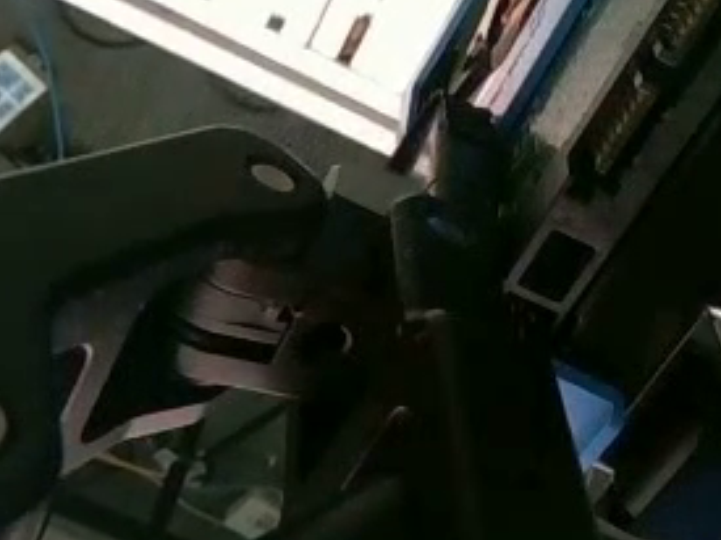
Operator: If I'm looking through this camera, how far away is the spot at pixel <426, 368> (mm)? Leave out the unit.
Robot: 91
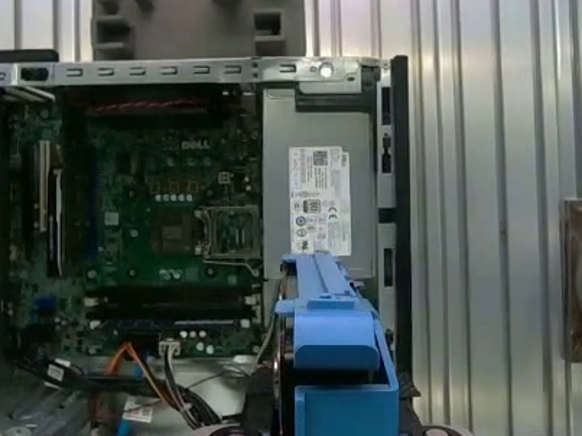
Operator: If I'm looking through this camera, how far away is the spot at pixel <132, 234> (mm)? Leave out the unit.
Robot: 546
